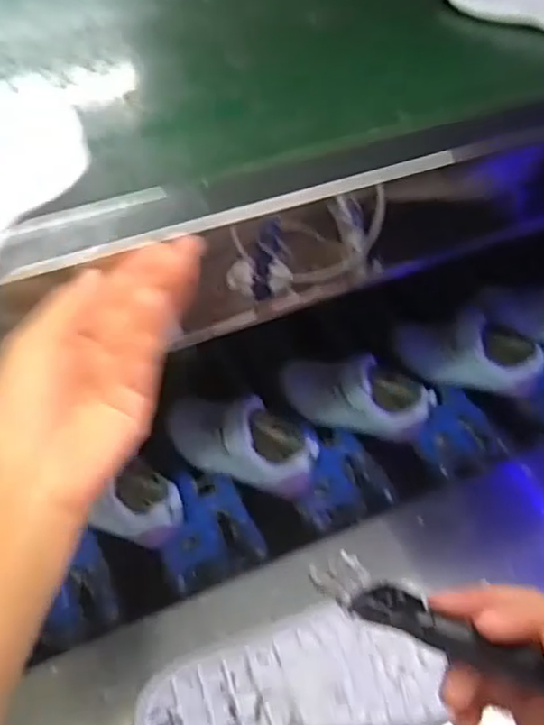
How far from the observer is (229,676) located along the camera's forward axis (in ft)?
1.743

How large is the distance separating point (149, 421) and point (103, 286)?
77 millimetres

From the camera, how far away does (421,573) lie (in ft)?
2.036

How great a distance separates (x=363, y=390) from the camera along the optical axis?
0.699 metres

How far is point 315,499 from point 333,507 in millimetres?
19

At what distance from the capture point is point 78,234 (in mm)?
342

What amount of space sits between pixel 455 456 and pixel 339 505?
13.6 cm

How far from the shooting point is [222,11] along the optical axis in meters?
0.598

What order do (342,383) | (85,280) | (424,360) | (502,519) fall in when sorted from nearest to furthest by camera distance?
1. (85,280)
2. (502,519)
3. (342,383)
4. (424,360)

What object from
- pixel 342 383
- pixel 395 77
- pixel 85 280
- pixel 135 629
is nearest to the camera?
pixel 85 280

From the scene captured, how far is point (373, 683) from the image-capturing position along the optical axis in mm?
535

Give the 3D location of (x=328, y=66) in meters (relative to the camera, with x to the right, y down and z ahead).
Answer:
(0.046, -0.239, 0.517)

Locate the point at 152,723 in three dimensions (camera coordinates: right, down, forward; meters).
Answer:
(-0.087, 0.253, 0.507)

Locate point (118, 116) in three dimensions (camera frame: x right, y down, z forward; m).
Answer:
(-0.111, -0.178, 0.459)

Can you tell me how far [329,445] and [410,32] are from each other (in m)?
0.416

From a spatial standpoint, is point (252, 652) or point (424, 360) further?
point (424, 360)

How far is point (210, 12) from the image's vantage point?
0.597 meters

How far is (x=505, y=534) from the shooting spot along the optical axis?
623mm

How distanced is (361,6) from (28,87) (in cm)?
33.2

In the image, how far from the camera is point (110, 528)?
625 millimetres

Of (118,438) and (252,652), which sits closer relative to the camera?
(118,438)

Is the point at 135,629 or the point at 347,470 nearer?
the point at 135,629

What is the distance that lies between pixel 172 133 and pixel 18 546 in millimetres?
295
